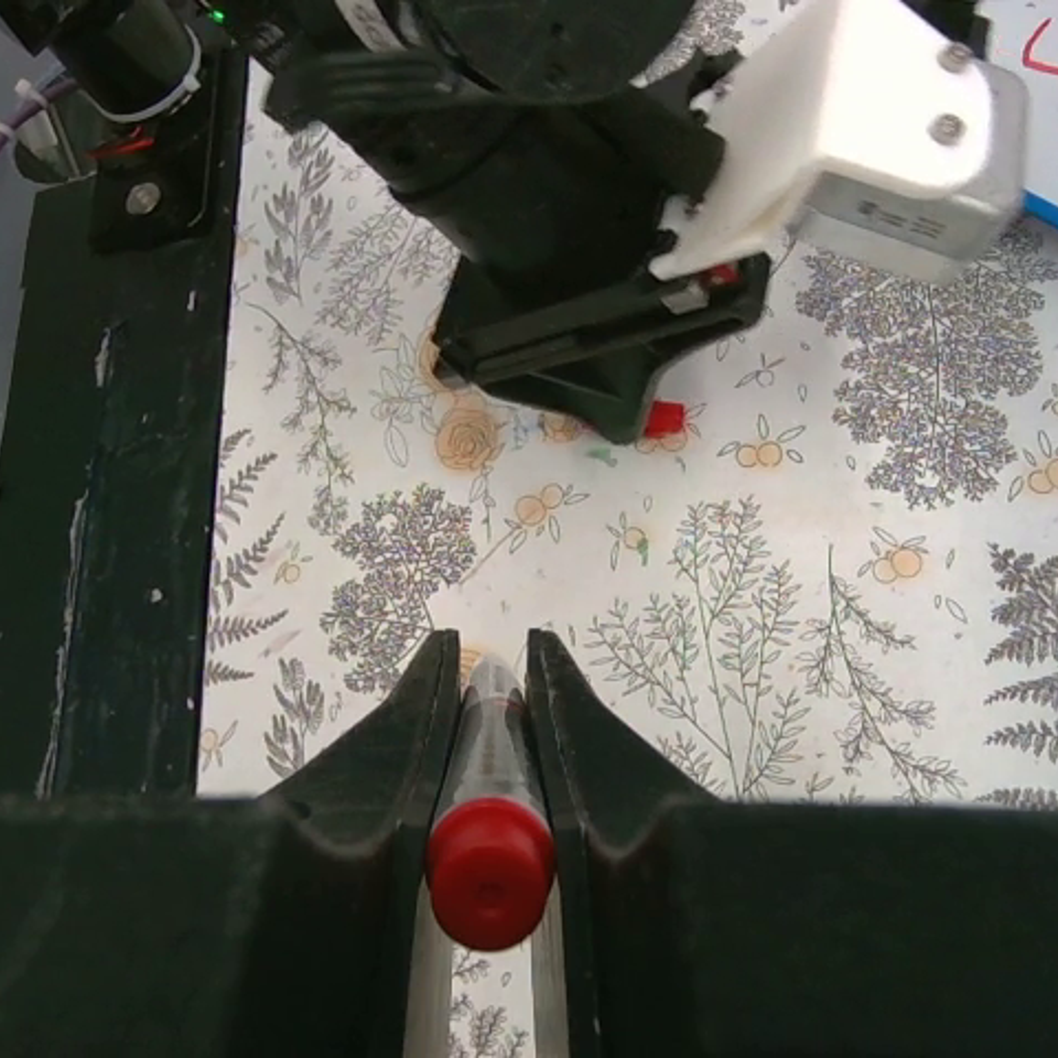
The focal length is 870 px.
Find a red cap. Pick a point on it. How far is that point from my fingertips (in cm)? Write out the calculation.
Where the fingertips would meet: pixel (497, 650), depth ≈ 14.9 cm
Red cap: pixel (488, 849), depth ≈ 6.8 cm
Ahead = object depth − fingertip depth = 6.8 − 14.9 = -8.1 cm
Right of the fingertips ≈ 0.0 cm
Down from the fingertips ≈ 0.5 cm
Straight-line distance = √(ahead² + right² + down²) = √((-8.1)² + 0.0² + 0.5²) = 8.1 cm
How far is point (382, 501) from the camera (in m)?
0.355
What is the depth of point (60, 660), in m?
0.371
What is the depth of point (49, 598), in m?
0.383
